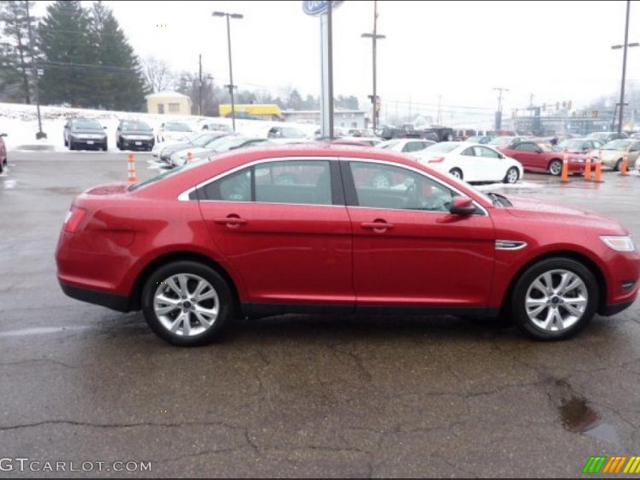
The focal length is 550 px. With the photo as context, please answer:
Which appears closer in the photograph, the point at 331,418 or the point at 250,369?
the point at 331,418

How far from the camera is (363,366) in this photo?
408 cm

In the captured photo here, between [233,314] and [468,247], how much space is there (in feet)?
6.32

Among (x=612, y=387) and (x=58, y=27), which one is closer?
(x=612, y=387)

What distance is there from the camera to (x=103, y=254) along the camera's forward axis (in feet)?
14.0

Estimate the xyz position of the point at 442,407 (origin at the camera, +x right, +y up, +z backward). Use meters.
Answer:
(0.78, -1.06, -3.50)

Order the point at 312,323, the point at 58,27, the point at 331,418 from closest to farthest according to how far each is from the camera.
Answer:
the point at 331,418
the point at 312,323
the point at 58,27

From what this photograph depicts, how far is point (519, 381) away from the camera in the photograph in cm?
386

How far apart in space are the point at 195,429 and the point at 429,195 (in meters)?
2.46

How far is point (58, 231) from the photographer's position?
9.06 m

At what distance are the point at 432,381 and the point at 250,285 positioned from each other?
1.53 meters

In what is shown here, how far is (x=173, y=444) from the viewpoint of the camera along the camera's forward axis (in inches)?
122

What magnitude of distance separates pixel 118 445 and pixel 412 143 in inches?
692

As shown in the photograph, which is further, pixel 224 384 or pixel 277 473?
pixel 224 384

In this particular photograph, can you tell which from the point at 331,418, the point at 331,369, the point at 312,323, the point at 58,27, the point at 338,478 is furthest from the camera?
the point at 58,27

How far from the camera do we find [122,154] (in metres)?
29.0

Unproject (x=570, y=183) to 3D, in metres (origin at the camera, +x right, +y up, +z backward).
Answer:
(8.60, 1.93, -18.90)

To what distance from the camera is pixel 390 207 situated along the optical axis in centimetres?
434

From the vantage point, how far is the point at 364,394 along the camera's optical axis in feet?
12.0

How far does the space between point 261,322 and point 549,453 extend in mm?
2688

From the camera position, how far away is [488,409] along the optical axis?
3.49 m

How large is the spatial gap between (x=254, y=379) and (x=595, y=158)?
2434cm

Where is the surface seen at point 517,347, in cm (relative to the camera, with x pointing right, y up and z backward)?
(160, -87, -444)
